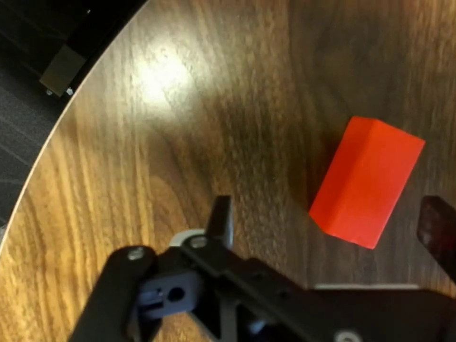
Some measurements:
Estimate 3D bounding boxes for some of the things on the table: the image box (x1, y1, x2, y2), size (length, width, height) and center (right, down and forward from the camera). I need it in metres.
red rectangular block: [309, 117, 425, 248], [0.059, 0.030, 0.032], [0.069, 0.004, 0.178] m

